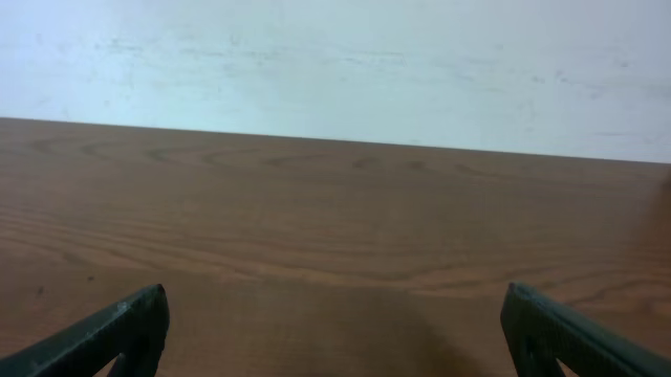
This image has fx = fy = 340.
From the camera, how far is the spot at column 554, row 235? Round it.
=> It's roughly 40 cm from the lens.
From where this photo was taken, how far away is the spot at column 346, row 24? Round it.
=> About 51 cm from the camera.
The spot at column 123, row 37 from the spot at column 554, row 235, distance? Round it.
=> Looks like 69 cm.
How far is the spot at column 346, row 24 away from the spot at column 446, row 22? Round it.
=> Estimated: 15 cm.
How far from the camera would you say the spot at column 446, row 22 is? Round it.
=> It's roughly 50 cm from the lens.
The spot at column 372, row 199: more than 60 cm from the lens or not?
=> No
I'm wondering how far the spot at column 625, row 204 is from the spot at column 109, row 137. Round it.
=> The distance is about 80 cm.
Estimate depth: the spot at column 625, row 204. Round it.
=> 47 cm from the camera.
